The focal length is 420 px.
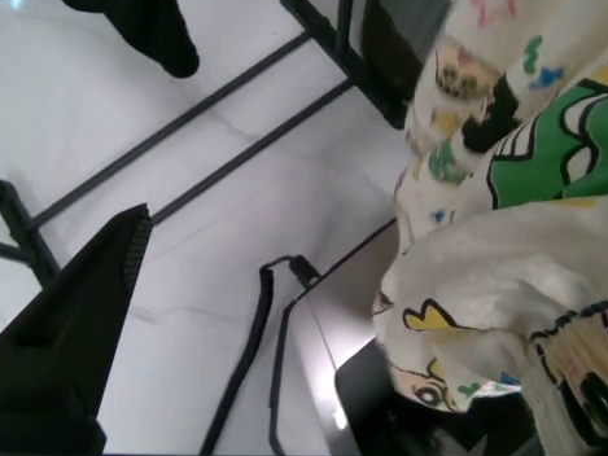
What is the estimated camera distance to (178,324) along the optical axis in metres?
0.739

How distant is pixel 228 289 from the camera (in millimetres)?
755

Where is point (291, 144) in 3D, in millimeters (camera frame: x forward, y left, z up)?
(824, 27, 162)

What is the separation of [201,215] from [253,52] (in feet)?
1.191

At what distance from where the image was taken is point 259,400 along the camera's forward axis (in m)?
0.716

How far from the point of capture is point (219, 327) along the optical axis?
73.8cm

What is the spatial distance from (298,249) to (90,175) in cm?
43.7

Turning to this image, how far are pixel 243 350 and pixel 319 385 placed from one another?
0.280 meters

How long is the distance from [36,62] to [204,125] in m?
0.408

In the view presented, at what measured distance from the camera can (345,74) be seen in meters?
0.859

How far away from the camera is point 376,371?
19.19 inches

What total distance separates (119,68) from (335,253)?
59.4 centimetres

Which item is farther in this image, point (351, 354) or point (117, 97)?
point (117, 97)

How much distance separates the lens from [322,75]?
2.823 ft

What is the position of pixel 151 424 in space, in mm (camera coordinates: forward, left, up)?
(696, 258, -332)

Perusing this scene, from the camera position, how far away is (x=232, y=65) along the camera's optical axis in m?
0.867

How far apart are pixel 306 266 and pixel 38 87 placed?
73.5 centimetres

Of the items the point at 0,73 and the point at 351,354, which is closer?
the point at 351,354

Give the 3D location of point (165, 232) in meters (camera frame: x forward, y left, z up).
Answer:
(0.779, 0.261, -0.009)

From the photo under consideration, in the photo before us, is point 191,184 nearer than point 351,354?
No

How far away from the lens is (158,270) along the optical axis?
76.2 centimetres
